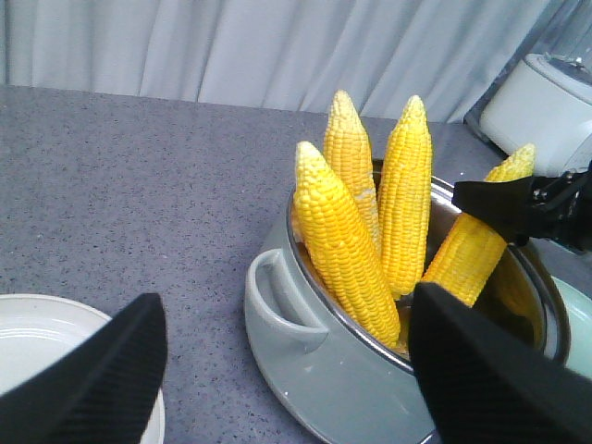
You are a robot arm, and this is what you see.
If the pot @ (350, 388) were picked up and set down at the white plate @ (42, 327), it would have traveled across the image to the left.
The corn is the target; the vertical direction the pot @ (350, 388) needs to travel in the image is up.
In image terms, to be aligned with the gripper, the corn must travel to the left.
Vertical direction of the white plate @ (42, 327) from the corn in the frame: down
